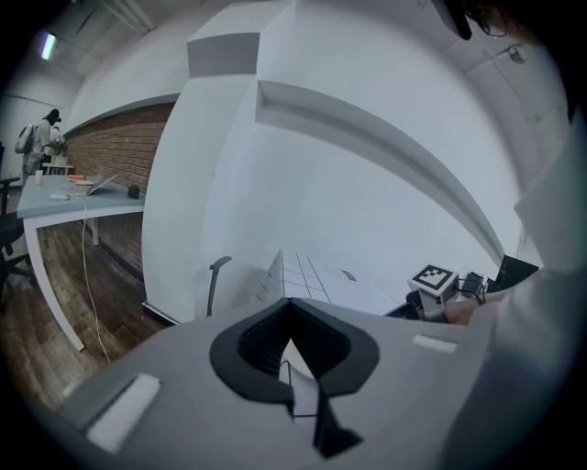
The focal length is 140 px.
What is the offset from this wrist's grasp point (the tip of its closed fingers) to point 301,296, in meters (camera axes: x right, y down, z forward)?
(0.009, 0.091, 0.187)

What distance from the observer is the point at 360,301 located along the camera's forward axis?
34.9cm

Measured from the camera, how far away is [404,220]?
71.4 centimetres

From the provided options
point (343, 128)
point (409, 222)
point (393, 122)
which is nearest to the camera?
point (393, 122)

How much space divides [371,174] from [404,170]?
24.5 cm

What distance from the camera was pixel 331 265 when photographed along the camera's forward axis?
0.588 meters

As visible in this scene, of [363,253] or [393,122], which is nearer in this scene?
[393,122]

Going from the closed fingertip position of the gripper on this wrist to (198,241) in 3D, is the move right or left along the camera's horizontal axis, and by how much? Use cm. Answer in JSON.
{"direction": "left", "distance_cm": 42.5}

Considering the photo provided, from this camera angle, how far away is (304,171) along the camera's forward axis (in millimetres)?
664

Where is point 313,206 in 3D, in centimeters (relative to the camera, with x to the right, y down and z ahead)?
(10.0, -14.1, 69.8)

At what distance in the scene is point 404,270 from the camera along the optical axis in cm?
77.8

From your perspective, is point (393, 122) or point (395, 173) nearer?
point (393, 122)

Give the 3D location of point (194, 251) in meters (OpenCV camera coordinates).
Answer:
(-0.449, 0.084, 0.550)

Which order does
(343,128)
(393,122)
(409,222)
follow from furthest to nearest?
(409,222)
(343,128)
(393,122)

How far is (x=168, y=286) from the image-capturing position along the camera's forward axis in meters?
0.595

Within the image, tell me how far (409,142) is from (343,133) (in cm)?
35.6

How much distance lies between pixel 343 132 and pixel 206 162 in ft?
2.245

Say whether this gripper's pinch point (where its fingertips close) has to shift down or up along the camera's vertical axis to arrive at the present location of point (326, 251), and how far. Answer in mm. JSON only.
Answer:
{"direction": "down", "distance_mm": 43}

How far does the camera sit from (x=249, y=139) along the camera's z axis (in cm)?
62.7

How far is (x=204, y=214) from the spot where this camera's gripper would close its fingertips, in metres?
0.574

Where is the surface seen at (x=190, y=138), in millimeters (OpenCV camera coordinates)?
(-459, -425, 458)

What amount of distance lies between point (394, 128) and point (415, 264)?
867mm

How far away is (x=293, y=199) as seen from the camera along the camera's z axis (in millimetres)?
692

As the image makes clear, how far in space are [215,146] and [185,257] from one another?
1.701 feet

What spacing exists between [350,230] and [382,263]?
0.314 meters

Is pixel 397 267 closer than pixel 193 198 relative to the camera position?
No

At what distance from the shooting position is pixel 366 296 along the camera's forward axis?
0.390 m
